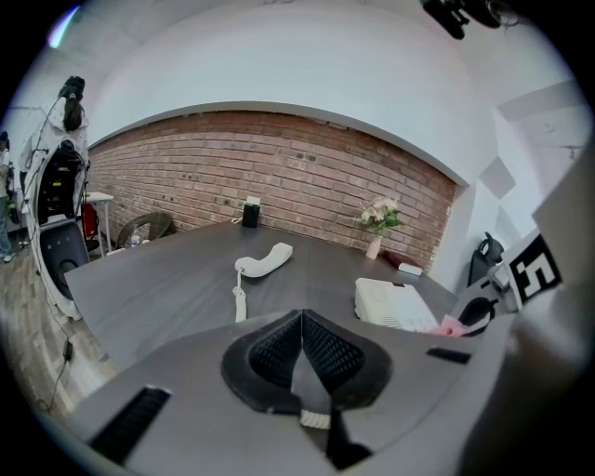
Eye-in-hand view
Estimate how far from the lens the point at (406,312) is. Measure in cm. About 19.8 cm.
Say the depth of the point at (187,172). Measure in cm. About 76.8 cm.
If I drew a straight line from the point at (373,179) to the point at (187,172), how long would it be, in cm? About 122.5 cm.
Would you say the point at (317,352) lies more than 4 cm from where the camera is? Yep.
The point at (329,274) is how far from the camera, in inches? About 16.2 in.
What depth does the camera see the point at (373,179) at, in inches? About 28.7 in.
